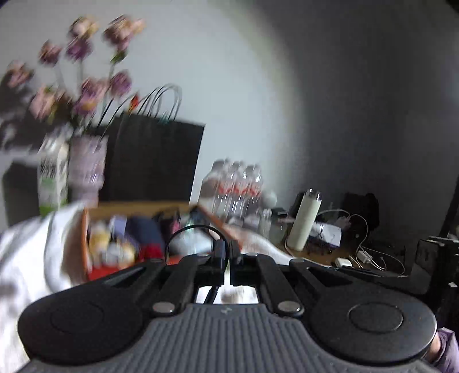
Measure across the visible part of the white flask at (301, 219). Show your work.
Physical size ≈ 6.4 cm
Edge pixels: (295, 217), (313, 224)
Size in the image = √((313 - 295)² + (224 - 217)²) = 19 px
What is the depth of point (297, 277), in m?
0.082
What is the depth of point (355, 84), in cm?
89.2
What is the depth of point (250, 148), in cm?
79.4
